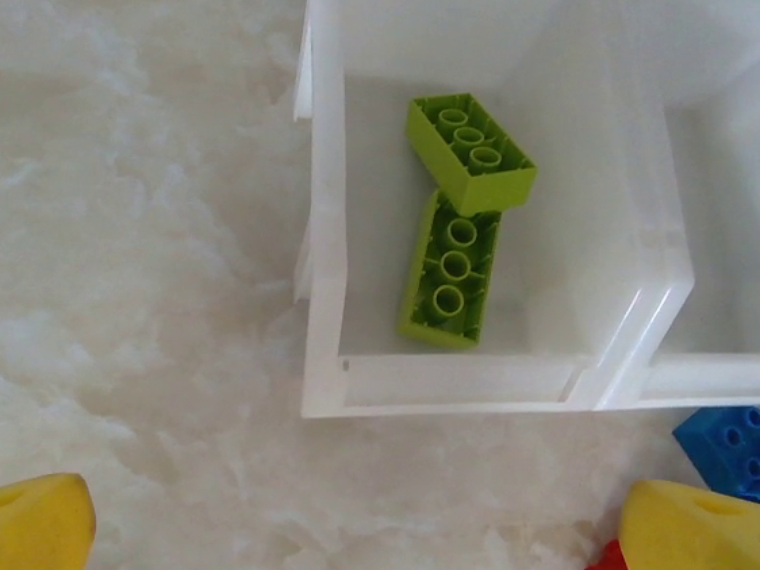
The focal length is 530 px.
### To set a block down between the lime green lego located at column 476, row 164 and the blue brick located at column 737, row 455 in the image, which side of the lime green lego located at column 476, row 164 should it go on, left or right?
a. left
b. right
b. right

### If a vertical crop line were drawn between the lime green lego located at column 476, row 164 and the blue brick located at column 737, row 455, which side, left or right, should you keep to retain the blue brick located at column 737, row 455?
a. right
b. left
a. right

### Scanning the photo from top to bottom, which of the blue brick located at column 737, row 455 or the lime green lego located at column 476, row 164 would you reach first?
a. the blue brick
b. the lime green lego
b. the lime green lego

